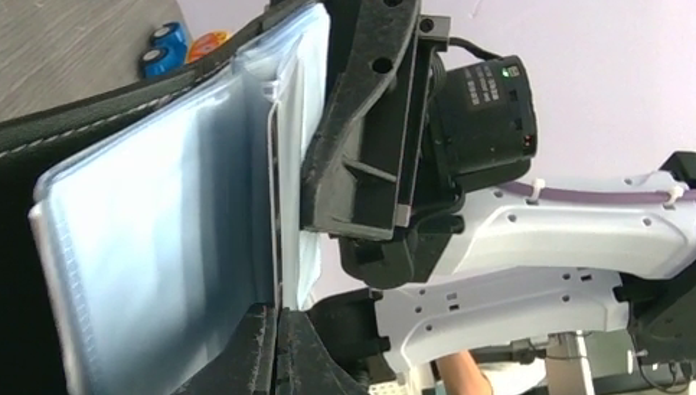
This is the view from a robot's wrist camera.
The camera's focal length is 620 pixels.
[request] Report the point-to-point distance between the spot at [206, 227] and the spot at [221, 255]. Answer in millimeters. Roughly is fine. Spell it out.
[reply] eleven millimetres
[request] I want to know how far the spot at [634, 202] is from the camera. Answer in millimeters. Roughly is fine. Spell it out.
[reply] four hundred thirty-four millimetres
[request] Depth estimate for the spot at [69, 221], please. Answer in millimeters. Roughly is fine. Spell it out.
[reply] eighty-six millimetres
[request] Between the spot at [284, 376] and the spot at [366, 78], which is further from where the shot was taken?
[reply] the spot at [366, 78]
[request] Taking depth into account, what's the distance between the spot at [69, 221] and the spot at [366, 78]? Answer in millimeters. Roughly is fine. Spell it out.
[reply] one hundred fifty-seven millimetres
[request] What's the z-distance of the spot at [221, 255] from the camera? Answer in millimeters. Roughly is fine. Spell it out.
[reply] one hundred thirty-seven millimetres
